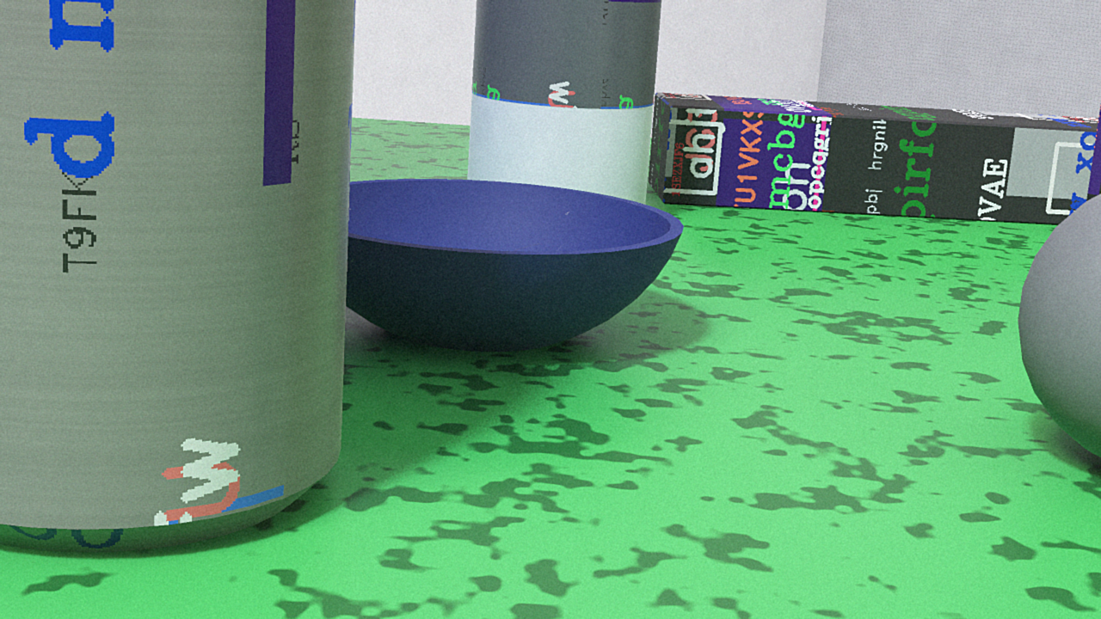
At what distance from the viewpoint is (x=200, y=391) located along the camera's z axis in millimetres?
221

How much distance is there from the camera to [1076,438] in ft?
0.95

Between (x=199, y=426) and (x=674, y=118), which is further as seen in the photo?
(x=674, y=118)

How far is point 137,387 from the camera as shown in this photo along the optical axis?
0.22m

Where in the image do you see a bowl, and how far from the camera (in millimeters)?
(495, 281), 320 millimeters

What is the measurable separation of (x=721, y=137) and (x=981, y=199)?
0.325 feet

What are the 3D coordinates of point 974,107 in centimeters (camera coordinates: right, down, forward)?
(111.1, -52.9, 405.5)

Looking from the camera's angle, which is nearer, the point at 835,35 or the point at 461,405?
the point at 461,405

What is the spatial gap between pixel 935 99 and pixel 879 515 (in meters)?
4.05

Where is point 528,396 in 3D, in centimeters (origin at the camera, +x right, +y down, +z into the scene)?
(-0.4, 1.8, 31.7)

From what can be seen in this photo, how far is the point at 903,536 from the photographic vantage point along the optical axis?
254 millimetres

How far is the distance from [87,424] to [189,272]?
2.6cm

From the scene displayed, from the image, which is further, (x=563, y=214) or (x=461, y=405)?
(x=563, y=214)

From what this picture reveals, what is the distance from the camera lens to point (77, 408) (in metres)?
0.21

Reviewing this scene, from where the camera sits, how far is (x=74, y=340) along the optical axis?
0.699 ft

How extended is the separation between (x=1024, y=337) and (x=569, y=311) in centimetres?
9.5

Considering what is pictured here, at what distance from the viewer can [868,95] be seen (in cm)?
432.9

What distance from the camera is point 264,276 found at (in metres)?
0.22
